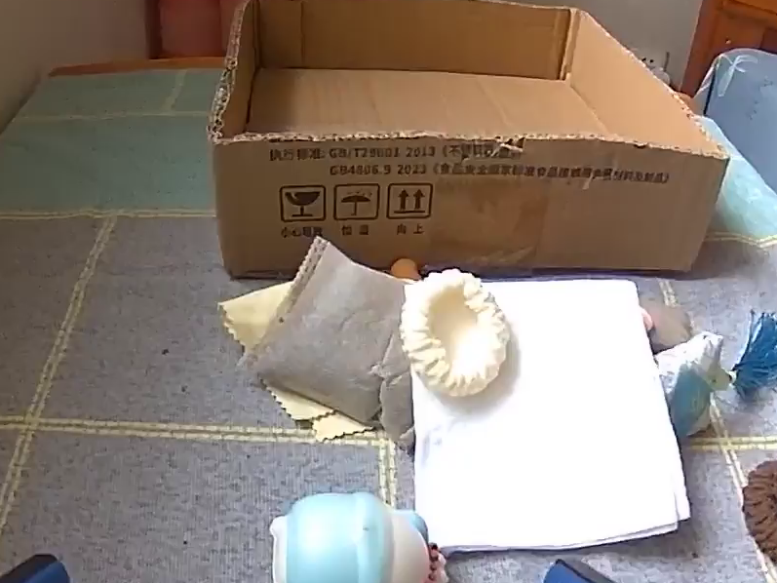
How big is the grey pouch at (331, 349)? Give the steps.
Actual span ≈ 5.7 cm
Opposite edges: (306, 396), (375, 270)
Span in pixels = √((375 - 306)² + (396 - 270)²) = 144 px
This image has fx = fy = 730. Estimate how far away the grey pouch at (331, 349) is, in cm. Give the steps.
Distance = focal length × actual span / span in pixels = 730 × 5.7 / 144 = 28.9 cm
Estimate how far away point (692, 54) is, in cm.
110.7
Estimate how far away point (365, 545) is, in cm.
20.0
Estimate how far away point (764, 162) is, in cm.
88.6
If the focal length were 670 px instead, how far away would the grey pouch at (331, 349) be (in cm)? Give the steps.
Distance = focal length × actual span / span in pixels = 670 × 5.7 / 144 = 26.5 cm
